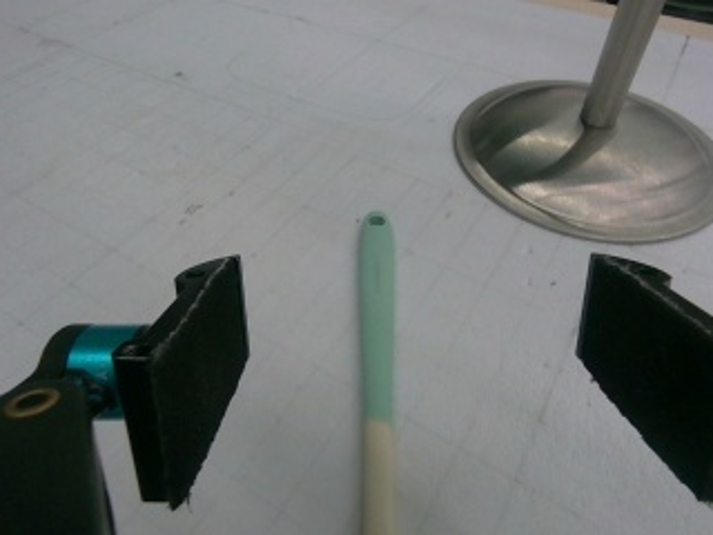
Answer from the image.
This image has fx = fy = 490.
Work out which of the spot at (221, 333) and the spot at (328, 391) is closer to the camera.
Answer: spot at (221, 333)
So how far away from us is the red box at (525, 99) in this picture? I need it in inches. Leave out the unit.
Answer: Red box not found.
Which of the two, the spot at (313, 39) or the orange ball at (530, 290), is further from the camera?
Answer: Not in the image.
